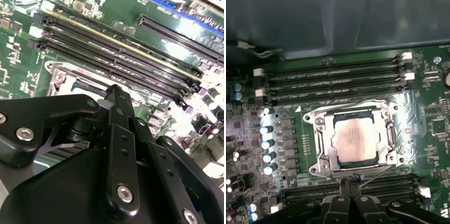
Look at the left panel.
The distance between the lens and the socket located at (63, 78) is 18.0 centimeters.
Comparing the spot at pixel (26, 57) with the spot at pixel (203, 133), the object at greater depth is the spot at pixel (203, 133).
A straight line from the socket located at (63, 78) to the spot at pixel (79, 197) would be 13.5 centimeters long.
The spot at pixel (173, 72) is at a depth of 18.3 centimeters.
